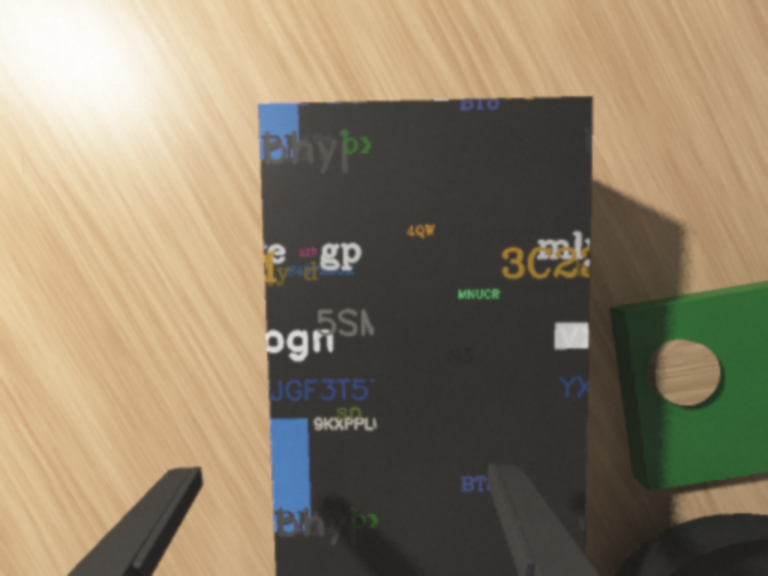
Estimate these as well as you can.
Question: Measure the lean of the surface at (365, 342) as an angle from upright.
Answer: 90°

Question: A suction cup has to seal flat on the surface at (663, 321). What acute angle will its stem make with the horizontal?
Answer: 90°

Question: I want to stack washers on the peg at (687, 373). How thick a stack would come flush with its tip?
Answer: 0.6 centimetres

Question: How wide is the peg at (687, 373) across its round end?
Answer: 2.8 centimetres

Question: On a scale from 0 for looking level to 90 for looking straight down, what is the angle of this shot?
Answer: 86°

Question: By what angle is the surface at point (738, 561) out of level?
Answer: 0°

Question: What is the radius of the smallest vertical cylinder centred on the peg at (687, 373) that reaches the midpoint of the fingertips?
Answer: 14.4 centimetres

